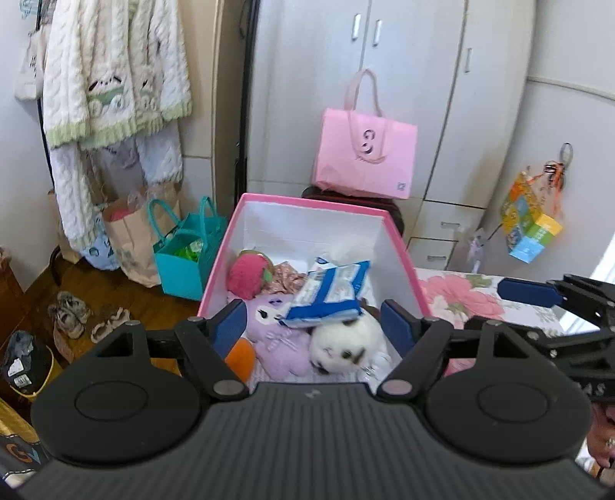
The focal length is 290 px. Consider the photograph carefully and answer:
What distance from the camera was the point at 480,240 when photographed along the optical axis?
1106 millimetres

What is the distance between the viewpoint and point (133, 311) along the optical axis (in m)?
1.032

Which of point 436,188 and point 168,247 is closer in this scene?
point 168,247

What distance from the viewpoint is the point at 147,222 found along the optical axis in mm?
885

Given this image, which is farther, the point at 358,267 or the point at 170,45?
the point at 170,45

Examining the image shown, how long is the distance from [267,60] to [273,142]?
0.946ft

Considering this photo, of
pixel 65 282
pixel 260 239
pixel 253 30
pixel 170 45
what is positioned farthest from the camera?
pixel 65 282

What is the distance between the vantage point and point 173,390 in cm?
5.5

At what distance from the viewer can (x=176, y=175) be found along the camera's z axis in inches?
42.03

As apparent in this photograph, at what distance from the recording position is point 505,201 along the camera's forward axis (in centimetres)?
89.3

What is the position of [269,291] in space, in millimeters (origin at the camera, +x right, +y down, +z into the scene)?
(-49, 66, 341)

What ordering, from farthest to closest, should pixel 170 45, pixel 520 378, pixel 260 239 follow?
pixel 170 45, pixel 260 239, pixel 520 378

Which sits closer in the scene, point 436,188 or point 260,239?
point 260,239

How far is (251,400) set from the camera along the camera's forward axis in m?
0.056

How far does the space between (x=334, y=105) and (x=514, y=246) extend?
75.7 cm

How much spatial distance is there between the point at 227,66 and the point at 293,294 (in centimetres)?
100.2

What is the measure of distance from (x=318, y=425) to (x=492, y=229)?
129.3cm

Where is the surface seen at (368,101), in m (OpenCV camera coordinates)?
(0.194, -0.454, 0.875)

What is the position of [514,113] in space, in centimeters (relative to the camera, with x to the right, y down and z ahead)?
(82.8, -50.0, 86.2)

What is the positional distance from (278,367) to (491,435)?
10.33 inches

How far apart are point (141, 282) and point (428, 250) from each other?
4.006 feet

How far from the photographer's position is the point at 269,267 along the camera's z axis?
13.34 inches

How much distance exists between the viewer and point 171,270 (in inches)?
33.73
